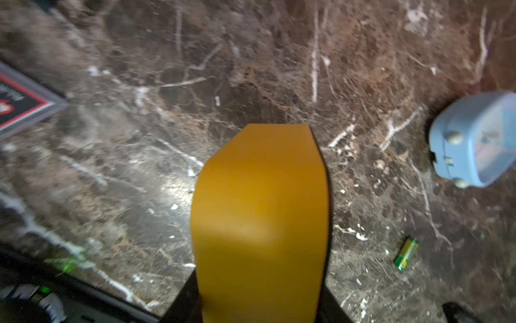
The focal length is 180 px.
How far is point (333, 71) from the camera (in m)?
0.202
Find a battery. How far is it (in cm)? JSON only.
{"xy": [411, 245], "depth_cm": 26.9}
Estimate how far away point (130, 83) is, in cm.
17.5
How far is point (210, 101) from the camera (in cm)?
18.9
